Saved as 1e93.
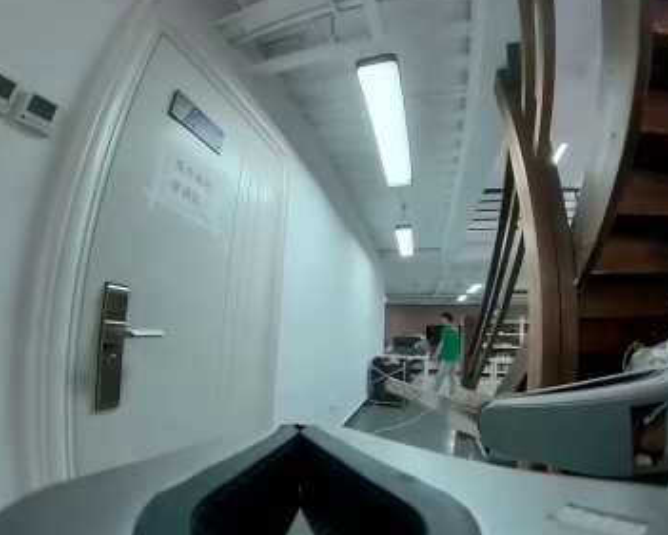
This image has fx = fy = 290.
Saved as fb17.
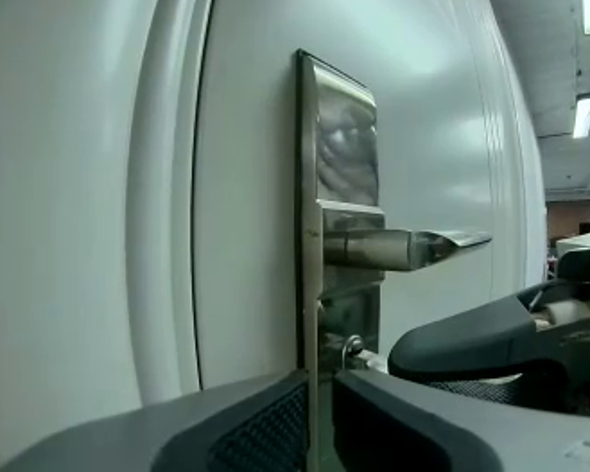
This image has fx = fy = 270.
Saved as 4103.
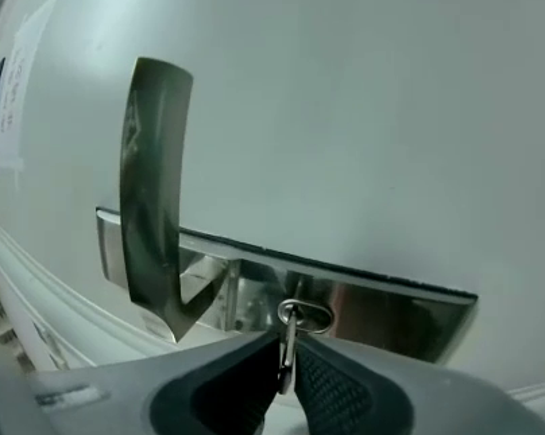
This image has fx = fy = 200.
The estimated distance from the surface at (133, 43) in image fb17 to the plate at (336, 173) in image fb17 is 12.6 centimeters.
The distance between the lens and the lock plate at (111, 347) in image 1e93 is 58.4 centimeters.
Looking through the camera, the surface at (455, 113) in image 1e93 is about 179.0 centimeters away.
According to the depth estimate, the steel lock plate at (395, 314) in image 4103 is 10.4 centimeters from the camera.
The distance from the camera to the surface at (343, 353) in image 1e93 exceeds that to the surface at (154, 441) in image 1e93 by 185.4 centimeters.
